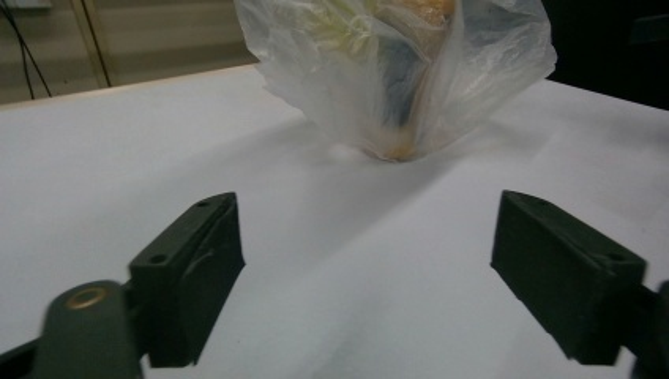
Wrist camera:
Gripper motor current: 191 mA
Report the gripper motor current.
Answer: 191 mA
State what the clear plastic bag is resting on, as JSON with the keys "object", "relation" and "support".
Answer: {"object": "clear plastic bag", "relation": "on", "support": "white tabletop"}
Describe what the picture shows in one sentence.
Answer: A translucent plastic bag with something inside sits on a white surface, with two dark gripper fingers open in the foreground.
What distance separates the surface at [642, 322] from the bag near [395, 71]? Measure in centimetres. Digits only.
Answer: 19.7
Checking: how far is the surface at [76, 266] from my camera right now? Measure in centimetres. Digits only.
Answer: 18.6
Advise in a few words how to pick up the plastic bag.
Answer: Grip it gently, lift slowly
